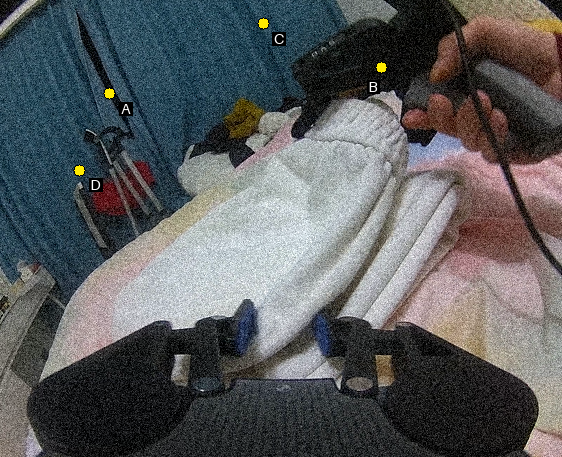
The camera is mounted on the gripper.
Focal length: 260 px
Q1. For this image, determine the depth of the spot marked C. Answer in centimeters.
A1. 129

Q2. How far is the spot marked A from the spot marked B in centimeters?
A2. 182

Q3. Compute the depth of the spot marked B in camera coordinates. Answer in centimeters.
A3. 16

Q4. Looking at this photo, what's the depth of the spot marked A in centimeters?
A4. 122

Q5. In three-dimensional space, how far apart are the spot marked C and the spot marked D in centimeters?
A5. 156

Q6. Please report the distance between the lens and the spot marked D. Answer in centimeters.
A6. 128

